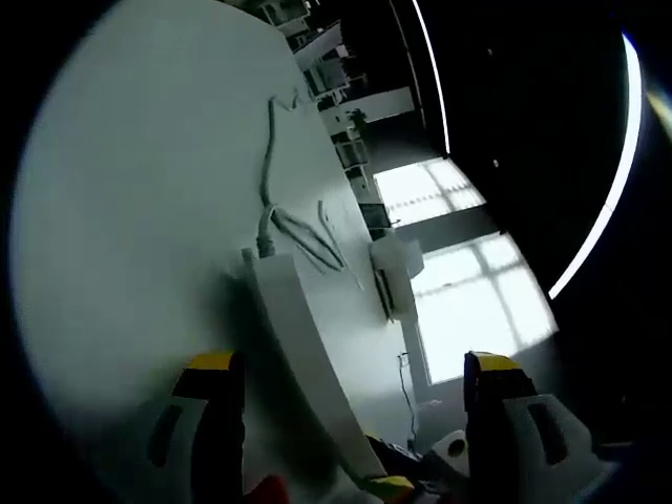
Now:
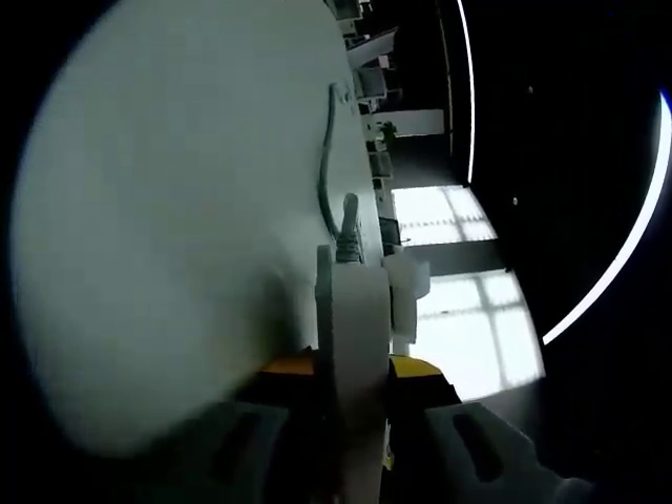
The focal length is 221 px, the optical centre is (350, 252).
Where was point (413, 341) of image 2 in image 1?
[415, 319]
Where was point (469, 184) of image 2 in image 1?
[449, 154]
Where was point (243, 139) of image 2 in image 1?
[179, 186]
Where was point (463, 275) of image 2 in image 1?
[459, 245]
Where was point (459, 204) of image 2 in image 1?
[442, 176]
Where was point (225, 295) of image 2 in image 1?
[183, 293]
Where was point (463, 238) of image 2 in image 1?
[452, 209]
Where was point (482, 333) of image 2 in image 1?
[488, 299]
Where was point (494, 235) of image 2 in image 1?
[482, 200]
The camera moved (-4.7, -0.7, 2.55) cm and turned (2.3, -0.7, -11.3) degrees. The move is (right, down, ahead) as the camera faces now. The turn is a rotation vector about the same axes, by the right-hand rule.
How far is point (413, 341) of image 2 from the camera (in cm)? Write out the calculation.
Match in image 1: (415, 319)
Lens distortion: too large to triangulate
Depth: about 99.6 cm
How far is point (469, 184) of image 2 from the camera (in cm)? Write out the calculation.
Match in image 1: (449, 154)
Lens distortion: too large to triangulate
Depth: about 410.3 cm
